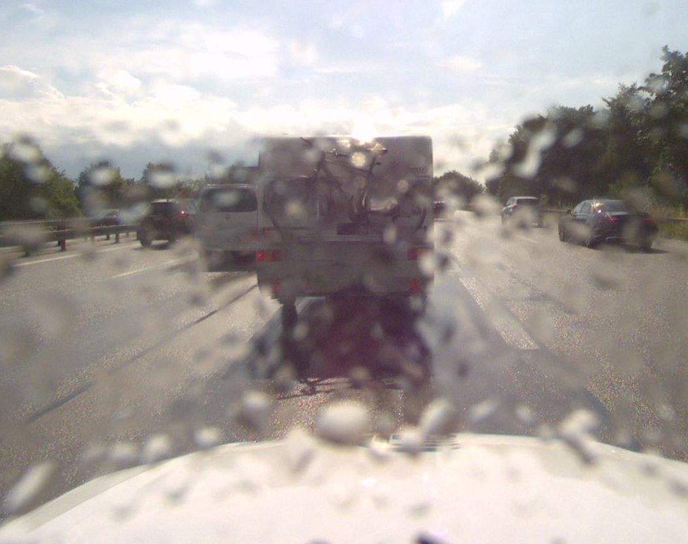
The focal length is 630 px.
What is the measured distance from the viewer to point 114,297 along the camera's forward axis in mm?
10620

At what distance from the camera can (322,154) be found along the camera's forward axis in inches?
290

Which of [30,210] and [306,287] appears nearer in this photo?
[306,287]

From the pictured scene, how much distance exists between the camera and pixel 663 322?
24.2 feet

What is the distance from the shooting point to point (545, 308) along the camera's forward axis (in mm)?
8506

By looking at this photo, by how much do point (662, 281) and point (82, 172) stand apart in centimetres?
7927

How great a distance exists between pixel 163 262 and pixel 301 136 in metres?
9.80

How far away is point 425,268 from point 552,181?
174 ft

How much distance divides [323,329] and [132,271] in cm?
829

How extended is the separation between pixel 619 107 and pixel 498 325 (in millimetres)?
42512

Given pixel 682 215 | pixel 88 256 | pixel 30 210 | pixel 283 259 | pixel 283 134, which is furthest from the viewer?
pixel 30 210

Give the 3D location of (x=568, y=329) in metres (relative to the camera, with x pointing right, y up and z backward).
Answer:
(2.59, -0.64, -7.14)

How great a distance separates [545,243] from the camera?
67.8 ft

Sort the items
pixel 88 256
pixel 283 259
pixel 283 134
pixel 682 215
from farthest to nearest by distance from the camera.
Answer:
pixel 682 215, pixel 88 256, pixel 283 134, pixel 283 259

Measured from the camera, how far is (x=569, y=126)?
4685 cm

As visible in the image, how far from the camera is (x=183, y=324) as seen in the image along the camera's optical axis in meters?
8.19

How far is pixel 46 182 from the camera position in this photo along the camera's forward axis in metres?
65.0

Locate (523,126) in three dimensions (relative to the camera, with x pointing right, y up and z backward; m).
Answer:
(20.06, 15.93, -66.92)

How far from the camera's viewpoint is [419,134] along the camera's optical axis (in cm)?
762

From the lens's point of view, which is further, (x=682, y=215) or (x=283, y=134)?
(x=682, y=215)

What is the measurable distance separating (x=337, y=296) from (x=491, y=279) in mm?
4714

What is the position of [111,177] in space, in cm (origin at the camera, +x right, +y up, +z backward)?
(-2830, 1177, -7965)

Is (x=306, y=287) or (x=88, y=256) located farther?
(x=88, y=256)
